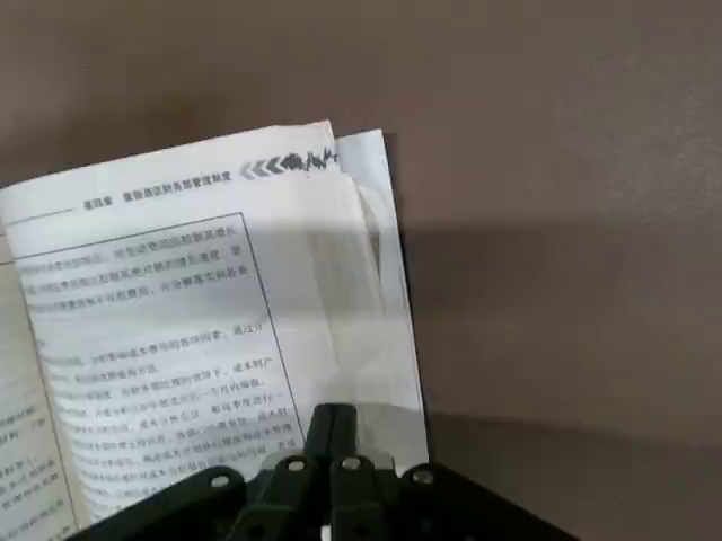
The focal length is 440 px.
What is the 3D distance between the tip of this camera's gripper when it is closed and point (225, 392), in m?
0.04

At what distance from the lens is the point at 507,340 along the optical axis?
0.462 ft

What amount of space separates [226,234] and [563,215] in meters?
0.11

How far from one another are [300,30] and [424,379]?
131mm

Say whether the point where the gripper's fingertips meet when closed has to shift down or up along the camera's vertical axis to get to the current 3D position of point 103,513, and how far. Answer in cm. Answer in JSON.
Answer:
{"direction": "down", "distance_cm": 4.3}

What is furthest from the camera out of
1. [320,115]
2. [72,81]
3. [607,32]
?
[72,81]

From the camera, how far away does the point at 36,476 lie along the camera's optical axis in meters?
0.17

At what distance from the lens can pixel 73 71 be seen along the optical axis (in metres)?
0.20

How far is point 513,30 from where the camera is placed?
0.13m

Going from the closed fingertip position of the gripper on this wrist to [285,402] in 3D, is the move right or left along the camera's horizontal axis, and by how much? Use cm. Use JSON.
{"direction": "left", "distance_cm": 1.8}

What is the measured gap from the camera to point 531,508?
0.14 metres

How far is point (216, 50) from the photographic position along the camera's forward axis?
16.9cm

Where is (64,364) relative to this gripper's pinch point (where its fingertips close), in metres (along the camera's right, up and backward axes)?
(-0.105, 0.019, -0.009)

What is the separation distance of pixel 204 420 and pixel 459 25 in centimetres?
15.9

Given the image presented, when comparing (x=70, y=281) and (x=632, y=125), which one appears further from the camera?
(x=70, y=281)

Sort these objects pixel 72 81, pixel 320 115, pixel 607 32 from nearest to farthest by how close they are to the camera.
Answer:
pixel 607 32
pixel 320 115
pixel 72 81

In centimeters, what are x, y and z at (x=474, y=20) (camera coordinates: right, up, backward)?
(3.4, 7.7, -13.2)

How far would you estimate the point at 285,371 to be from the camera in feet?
0.50

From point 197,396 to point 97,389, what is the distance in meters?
0.04

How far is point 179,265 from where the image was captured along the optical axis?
0.493ft

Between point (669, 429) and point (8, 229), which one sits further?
point (8, 229)

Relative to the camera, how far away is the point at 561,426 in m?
0.14

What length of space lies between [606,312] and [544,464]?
2.13 inches

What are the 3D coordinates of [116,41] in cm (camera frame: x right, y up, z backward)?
(-10.7, 10.1, -18.9)

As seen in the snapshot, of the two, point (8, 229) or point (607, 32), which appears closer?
point (607, 32)

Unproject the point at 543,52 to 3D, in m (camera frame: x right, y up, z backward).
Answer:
(0.052, 0.064, -0.126)

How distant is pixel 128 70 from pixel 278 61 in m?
0.08
